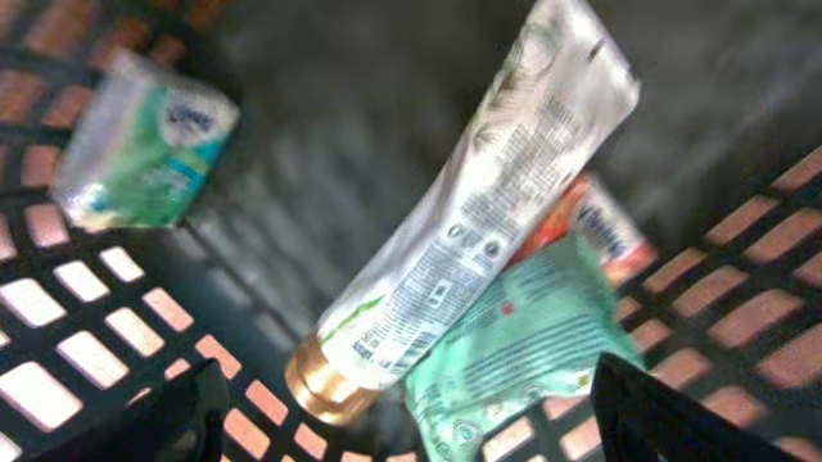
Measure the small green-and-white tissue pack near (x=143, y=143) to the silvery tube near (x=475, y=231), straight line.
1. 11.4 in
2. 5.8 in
2.
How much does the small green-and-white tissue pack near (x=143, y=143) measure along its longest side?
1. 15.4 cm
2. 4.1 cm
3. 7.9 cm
3.
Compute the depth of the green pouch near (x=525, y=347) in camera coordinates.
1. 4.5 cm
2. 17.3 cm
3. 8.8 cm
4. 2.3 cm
2.
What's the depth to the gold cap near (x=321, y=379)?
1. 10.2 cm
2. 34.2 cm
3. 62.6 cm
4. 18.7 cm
4.
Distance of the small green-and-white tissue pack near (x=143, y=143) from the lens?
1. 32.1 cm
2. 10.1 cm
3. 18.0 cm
3.
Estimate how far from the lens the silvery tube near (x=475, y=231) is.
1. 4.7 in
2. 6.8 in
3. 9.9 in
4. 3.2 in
2.
